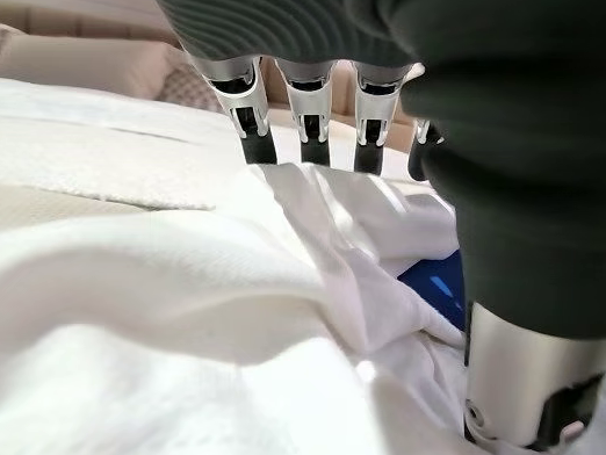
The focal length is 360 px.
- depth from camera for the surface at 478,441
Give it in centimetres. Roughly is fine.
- Roughly 8 cm.
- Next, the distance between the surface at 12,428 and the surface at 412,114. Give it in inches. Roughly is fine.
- Best guess: 5 in.
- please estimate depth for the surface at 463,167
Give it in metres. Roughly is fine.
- Its depth is about 0.05 m.
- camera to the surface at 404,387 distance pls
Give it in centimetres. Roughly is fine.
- It's about 9 cm away.
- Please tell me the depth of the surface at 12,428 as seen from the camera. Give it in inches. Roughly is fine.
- That's 4 in.
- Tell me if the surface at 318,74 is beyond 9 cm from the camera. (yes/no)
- Yes.
